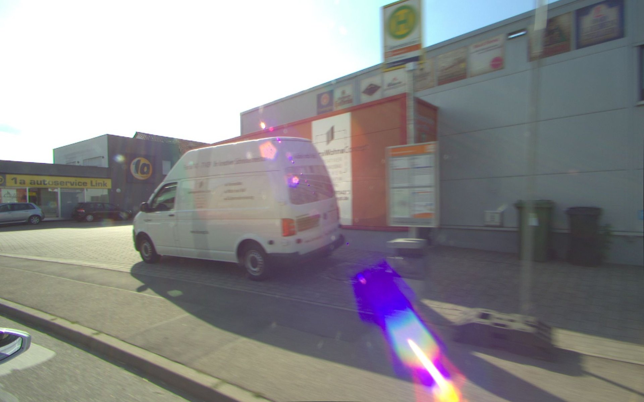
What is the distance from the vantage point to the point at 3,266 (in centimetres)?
731

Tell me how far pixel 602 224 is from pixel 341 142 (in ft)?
17.2

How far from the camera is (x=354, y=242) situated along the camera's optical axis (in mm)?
7582

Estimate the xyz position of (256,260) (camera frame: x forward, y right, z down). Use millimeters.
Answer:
(5753, -1158, 904)

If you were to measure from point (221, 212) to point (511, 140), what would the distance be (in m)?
5.91

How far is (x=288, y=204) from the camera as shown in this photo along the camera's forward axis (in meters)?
5.38

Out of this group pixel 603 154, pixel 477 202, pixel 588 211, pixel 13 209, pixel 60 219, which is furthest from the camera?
pixel 60 219

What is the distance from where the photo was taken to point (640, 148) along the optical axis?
5449mm

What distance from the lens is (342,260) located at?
6569 mm

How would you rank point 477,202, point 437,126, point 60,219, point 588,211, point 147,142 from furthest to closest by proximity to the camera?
point 147,142 > point 60,219 > point 437,126 > point 477,202 > point 588,211

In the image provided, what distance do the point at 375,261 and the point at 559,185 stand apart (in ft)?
12.2

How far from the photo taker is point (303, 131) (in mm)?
8792

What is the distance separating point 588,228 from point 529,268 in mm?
1133

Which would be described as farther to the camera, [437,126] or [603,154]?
[437,126]

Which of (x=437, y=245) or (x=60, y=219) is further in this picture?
(x=60, y=219)

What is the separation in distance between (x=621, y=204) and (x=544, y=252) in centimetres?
147

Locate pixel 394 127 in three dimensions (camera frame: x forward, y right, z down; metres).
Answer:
(6.91, 1.53, -1.60)

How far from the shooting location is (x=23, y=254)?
8782mm

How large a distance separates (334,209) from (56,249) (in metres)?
9.14

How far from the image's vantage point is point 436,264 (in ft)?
19.3

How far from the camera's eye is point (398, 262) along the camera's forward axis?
6.17 m

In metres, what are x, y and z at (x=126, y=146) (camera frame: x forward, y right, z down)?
(29.18, -17.37, -5.20)

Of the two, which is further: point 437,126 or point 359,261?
point 437,126
